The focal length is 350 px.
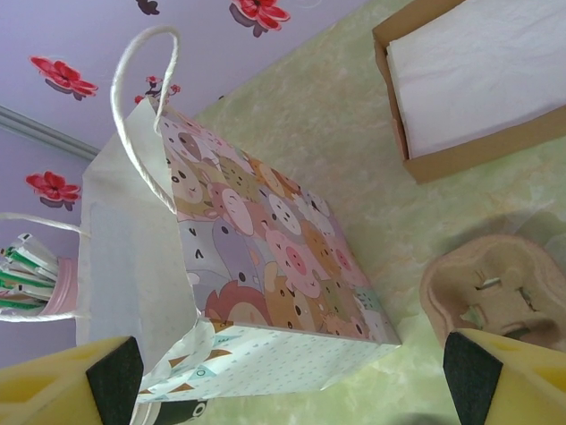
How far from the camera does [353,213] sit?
444 mm

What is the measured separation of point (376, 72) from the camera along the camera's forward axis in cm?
49.2

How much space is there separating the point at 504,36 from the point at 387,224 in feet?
0.776

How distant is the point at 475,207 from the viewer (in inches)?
13.90

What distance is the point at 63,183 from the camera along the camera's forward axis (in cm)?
85.0

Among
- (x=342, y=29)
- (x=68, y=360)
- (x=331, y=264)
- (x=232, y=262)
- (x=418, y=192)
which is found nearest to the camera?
(x=68, y=360)

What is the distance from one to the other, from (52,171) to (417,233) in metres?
0.849

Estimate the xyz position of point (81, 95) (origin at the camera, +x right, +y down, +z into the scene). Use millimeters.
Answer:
(-429, -249, 738)

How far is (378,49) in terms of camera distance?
44.3 cm

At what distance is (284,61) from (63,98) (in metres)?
0.490

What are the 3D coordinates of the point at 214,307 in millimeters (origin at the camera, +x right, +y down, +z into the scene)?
(-35, 48, 175)

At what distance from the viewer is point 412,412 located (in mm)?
330

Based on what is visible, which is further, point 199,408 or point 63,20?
point 63,20

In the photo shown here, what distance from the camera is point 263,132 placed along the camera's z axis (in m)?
0.614

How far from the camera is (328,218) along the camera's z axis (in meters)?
0.435

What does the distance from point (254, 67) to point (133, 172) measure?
0.422 meters

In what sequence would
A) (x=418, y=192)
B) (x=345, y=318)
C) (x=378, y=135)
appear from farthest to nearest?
(x=378, y=135), (x=418, y=192), (x=345, y=318)

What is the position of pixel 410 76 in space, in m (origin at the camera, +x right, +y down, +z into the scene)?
(0.158, -0.168, 0.428)

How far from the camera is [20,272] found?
0.579 metres

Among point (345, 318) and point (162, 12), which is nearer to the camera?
point (345, 318)

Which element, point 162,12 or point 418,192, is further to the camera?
point 162,12

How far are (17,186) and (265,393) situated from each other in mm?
770
